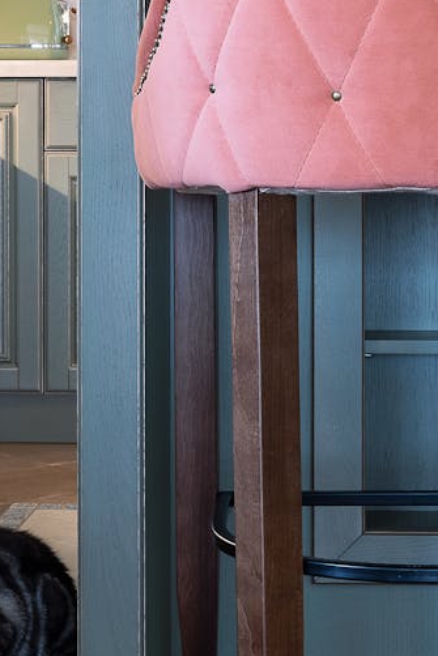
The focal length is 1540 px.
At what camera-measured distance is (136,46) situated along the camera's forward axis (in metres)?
1.68

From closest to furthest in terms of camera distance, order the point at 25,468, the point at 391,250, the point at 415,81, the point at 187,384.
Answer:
the point at 415,81
the point at 187,384
the point at 391,250
the point at 25,468

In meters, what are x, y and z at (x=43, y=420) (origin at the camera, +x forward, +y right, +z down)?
(3.81, -0.43, 0.23)

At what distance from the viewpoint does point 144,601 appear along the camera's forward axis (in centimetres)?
175

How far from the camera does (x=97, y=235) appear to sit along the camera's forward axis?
67.2 inches

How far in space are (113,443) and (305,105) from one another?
0.63 m

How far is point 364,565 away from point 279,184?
0.34 m

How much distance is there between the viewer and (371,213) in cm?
187

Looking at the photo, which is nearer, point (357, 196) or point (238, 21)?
point (238, 21)

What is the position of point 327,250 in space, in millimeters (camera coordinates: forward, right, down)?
(1859, 130, -93)

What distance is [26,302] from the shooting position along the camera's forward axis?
12.2ft

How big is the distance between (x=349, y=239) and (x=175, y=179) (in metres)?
0.56

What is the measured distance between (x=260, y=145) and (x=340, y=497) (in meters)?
0.52

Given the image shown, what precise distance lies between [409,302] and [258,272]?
0.65 m

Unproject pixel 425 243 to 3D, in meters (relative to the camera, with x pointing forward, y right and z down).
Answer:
(1.88, 0.25, -0.10)

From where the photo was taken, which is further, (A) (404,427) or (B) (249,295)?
(A) (404,427)

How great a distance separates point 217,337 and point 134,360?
0.10m

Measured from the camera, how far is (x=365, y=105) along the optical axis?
1202 mm

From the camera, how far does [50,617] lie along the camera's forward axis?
6.69 ft

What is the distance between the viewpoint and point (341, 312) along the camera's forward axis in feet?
6.11

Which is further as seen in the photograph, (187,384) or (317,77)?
(187,384)

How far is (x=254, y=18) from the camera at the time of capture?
122 cm

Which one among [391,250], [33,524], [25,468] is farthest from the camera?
[25,468]
